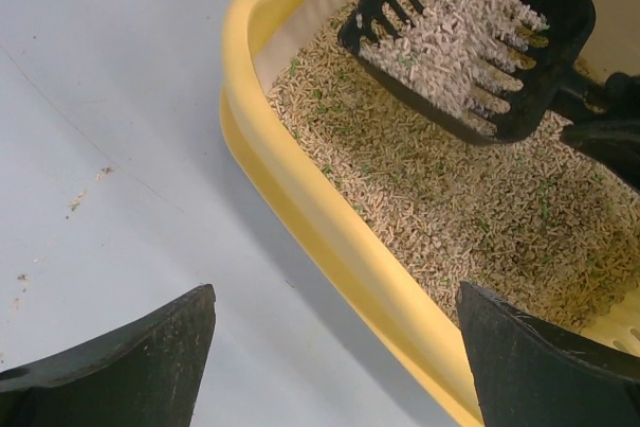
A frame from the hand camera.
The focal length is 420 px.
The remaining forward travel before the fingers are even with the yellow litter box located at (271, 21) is 17.1 cm.
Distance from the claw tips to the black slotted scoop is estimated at 16.0 cm.
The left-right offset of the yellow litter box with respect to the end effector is 3.8 cm left.
